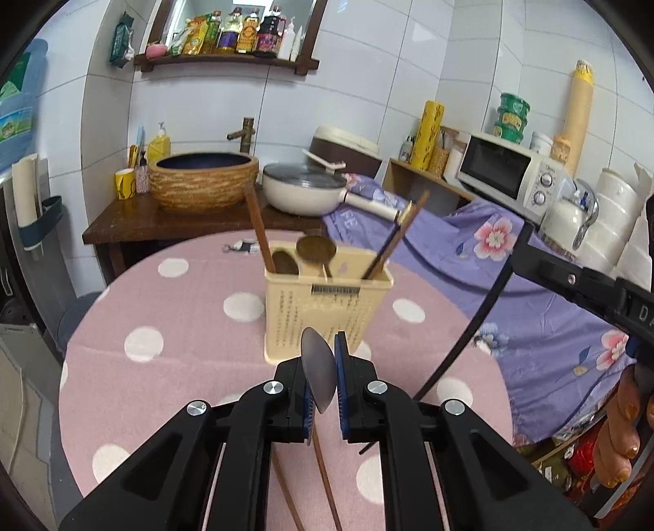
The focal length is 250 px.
Taking depth into account, the dark wooden stand near (135, 225) and the spot at (492, 217) are 44.0 inches apart.
Taking the cream utensil holder near (323, 302) as the reference, the woven basin near (204, 184) is farther away by 12.5 inches.
From where the picture was taken, the pink dotted round table near (171, 311) is about 14.2 inches away.
The white lidded pan near (302, 188) appears at a camera distance of 27.1 inches.
